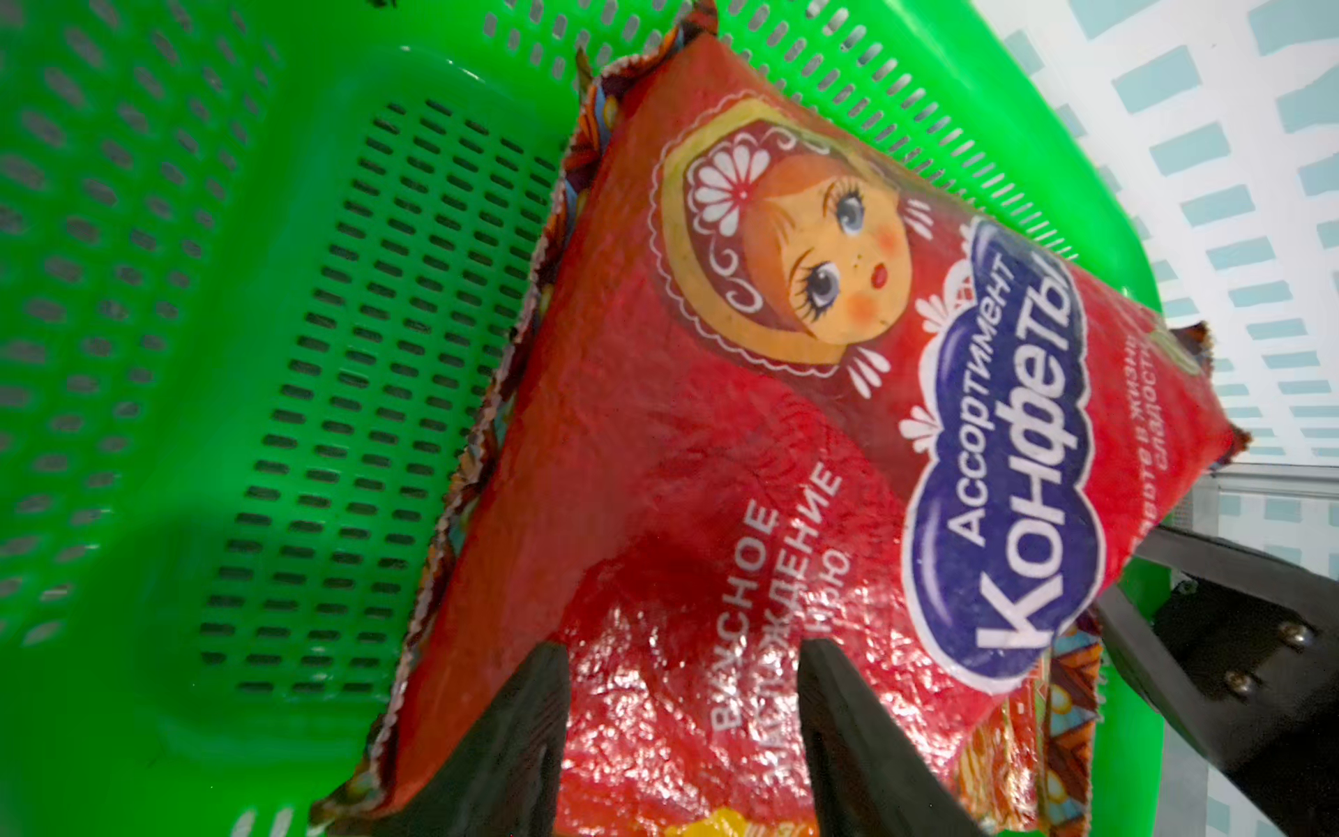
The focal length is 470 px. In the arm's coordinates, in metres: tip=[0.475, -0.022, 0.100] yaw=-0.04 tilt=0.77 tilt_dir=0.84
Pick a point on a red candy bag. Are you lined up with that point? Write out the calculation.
Red candy bag: at (839, 411)
Spot straight below the gripper: (662, 661)
Gap right in the picture ≈ 0.039 m
Gap up in the picture ≈ 0.051 m
Picture right, in the arm's axes = (cos(yaw), sin(yaw)) = (cos(-0.04), sin(-0.04)) = (0.999, -0.040)
Picture up, in the arm's axes = (-sin(yaw), cos(yaw)) = (0.040, 0.999)
Move = gap right × picture right + gap up × picture up = 0.039 × (0.999, -0.040) + 0.051 × (0.040, 0.999) = (0.041, 0.049) m
New position = tip + move = (0.475, -0.022) + (0.041, 0.049) = (0.516, 0.027) m
Distance to move = √(0.041² + 0.049²) = 0.064 m
Lined up (within 0.02 m)? 0.064 ≥ 0.02, so no
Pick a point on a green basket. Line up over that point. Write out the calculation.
Green basket: at (276, 176)
Spot straight below the gripper: (662, 661)
Gap right in the picture ≈ -0.081 m
Gap up in the picture ≈ 0.111 m
Picture right, in the arm's axes = (cos(yaw), sin(yaw)) = (cos(-0.04), sin(-0.04)) = (0.999, -0.040)
Picture up, in the arm's axes = (-sin(yaw), cos(yaw)) = (0.040, 0.999)
Move = gap right × picture right + gap up × picture up = -0.081 × (0.999, -0.040) + 0.111 × (0.040, 0.999) = (-0.076, 0.114) m
New position = tip + move = (0.475, -0.022) + (-0.076, 0.114) = (0.399, 0.092) m
Distance to move = √((-0.076)² + 0.114²) = 0.137 m
Lined up before the move (within 0.02 m)? 0.137 ≥ 0.02, so no
